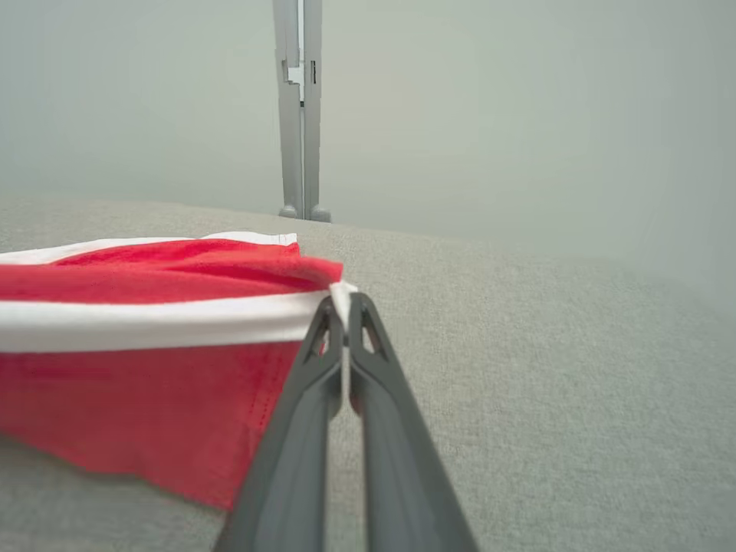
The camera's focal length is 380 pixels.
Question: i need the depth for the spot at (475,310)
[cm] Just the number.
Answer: 31.9

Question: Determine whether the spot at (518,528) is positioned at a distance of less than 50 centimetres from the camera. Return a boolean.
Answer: true

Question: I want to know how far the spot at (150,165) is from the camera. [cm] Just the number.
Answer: 74.8

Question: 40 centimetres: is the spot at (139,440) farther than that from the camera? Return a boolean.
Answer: false

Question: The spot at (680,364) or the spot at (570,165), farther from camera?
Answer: spot at (570,165)

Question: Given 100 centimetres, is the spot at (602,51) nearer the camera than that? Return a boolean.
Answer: true

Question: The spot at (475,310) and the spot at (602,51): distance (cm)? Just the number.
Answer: 52.4

